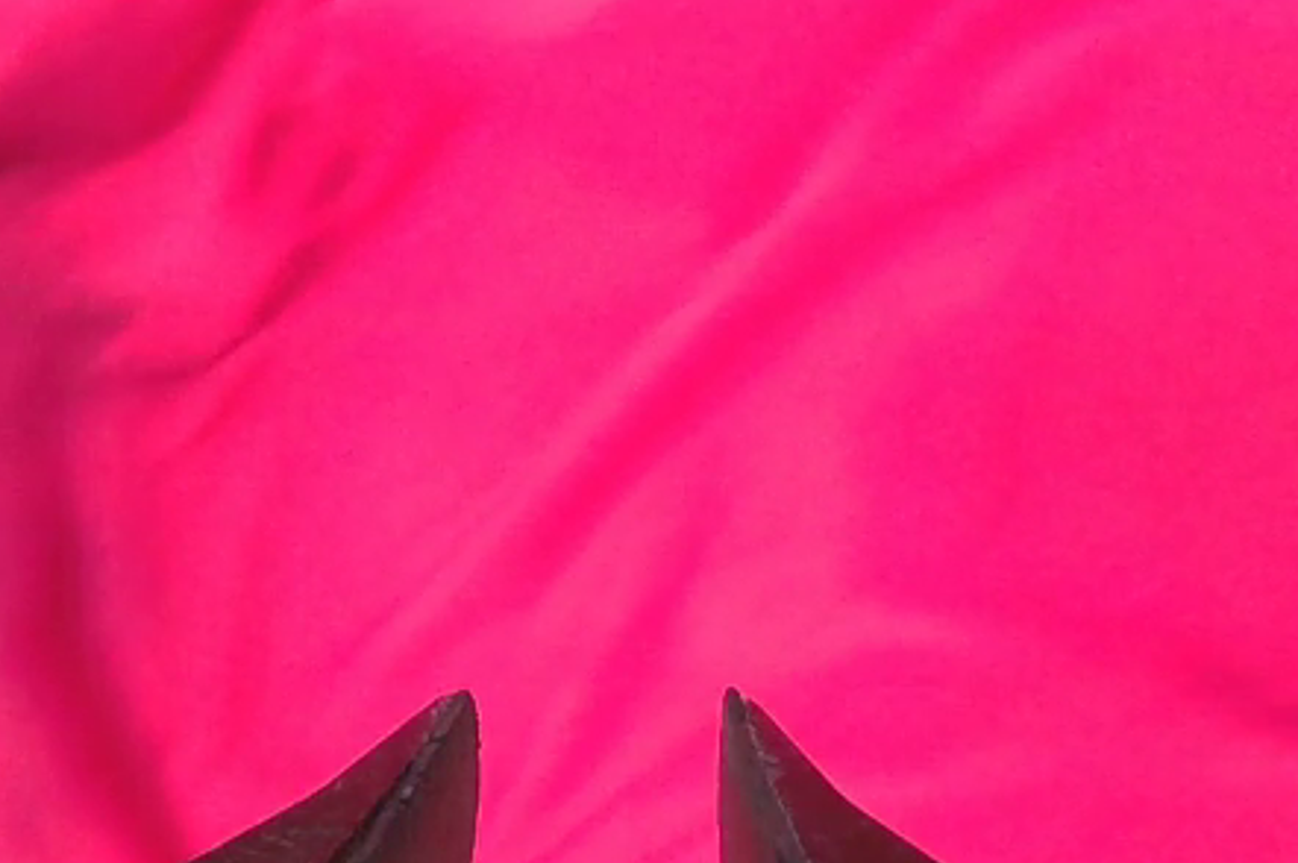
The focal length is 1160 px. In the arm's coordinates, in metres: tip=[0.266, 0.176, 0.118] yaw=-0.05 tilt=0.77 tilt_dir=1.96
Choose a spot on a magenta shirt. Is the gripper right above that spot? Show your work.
Magenta shirt: at (788, 327)
Where the gripper would land: (807, 582)
Error right in the picture ≈ -0.005 m
Error up in the picture ≈ 0.053 m
Picture right, in the arm's axes = (cos(yaw), sin(yaw)) = (cos(-0.05), sin(-0.05)) = (0.999, -0.050)
Picture up, in the arm's axes = (-sin(yaw), cos(yaw)) = (0.050, 0.999)
Move = error right × picture right + error up × picture up = -0.005 × (0.999, -0.050) + 0.053 × (0.050, 0.999) = (-0.002, 0.053) m
Goal = tip + move = (0.266, 0.176) + (-0.002, 0.053) = (0.264, 0.229) m
Distance to move = √((-0.002)² + 0.053²) = 0.053 m
Lined up (within 0.02 m)? 0.053 ≥ 0.02, so no
